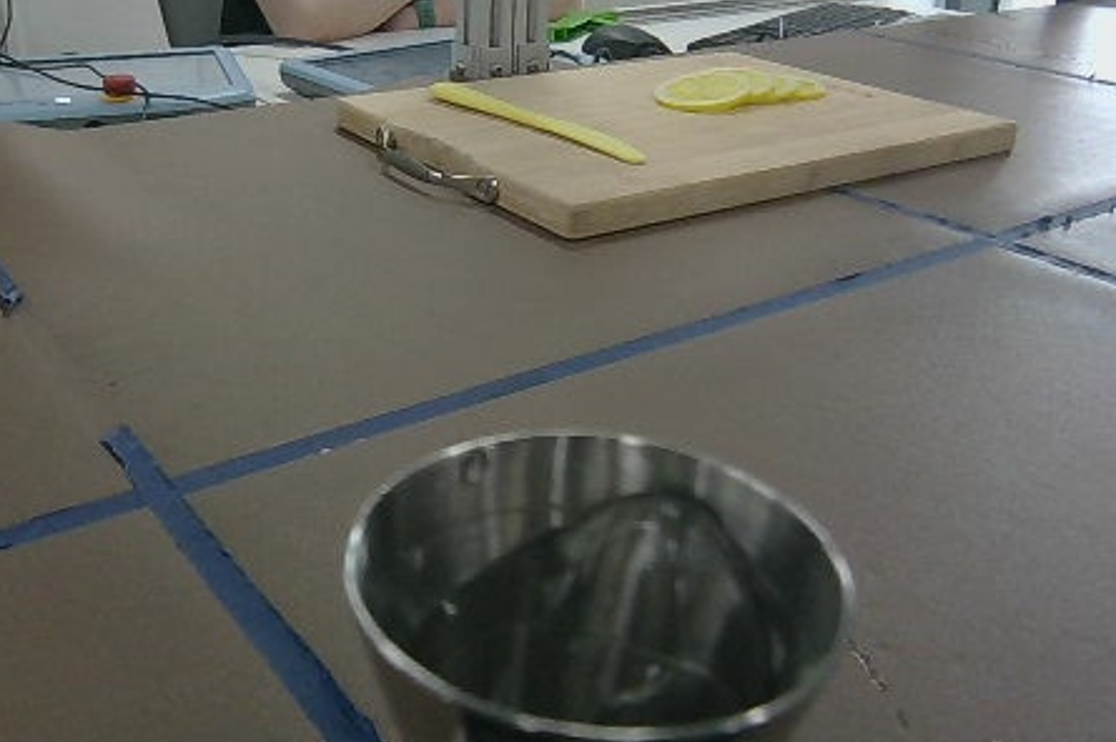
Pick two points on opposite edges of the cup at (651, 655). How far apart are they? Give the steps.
Actual size ≈ 6.8 cm
Endpoints: (372, 655), (836, 655)
Size in the image = 836 - 372 = 464 px
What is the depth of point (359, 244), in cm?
52.8
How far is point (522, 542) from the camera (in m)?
0.210
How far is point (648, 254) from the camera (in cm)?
52.0
